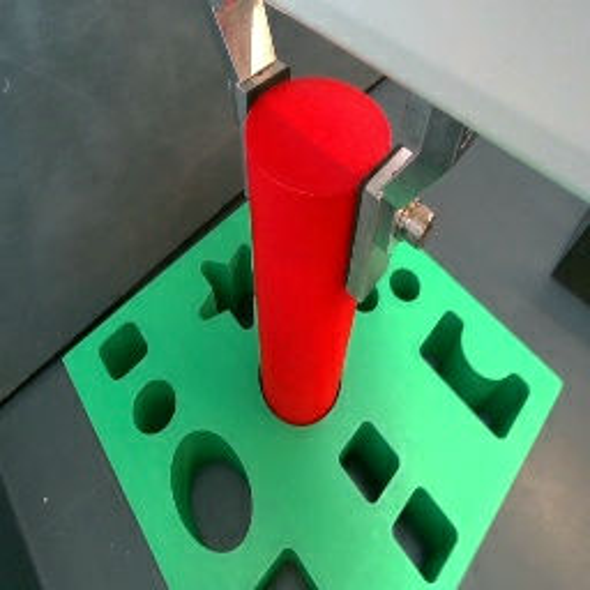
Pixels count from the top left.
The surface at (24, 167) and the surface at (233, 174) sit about 16.6 cm from each other.
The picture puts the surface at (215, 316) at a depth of 24.6 cm.
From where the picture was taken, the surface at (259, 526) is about 19.1 cm away.
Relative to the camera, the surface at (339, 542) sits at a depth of 18.7 cm.
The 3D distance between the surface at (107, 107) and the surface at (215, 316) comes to 16.1 cm.
